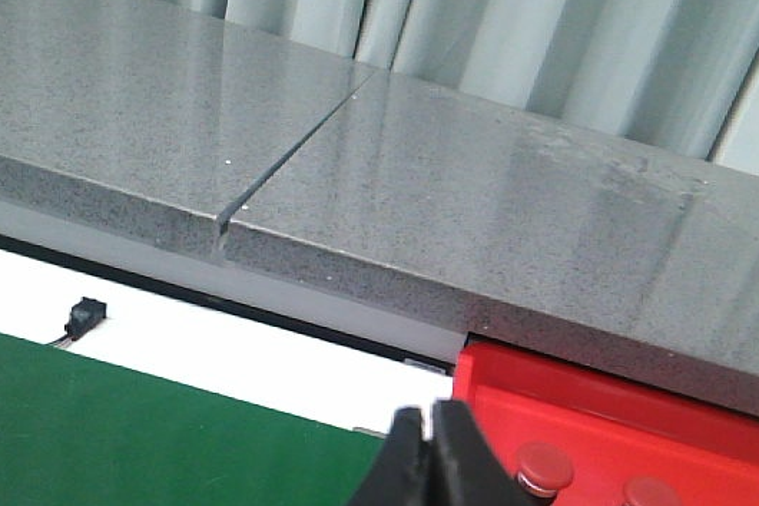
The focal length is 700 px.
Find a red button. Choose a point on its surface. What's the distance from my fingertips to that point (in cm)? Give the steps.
Where the fingertips would meet: pixel (443, 459), depth ~ 11.7 cm
Red button: pixel (546, 468), depth ~ 45.1 cm
Ahead = object depth - fingertip depth = 45.1 - 11.7 = 33.4 cm
Right of the fingertips ~ 7.4 cm
Down from the fingertips ~ 9.7 cm
Straight-line distance = sqrt(ahead**2 + right**2 + down**2) = sqrt(33.4**2 + 7.4**2 + 9.7**2) = 35.6 cm
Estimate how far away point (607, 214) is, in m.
0.817
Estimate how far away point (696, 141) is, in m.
1.153
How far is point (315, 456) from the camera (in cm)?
41.7
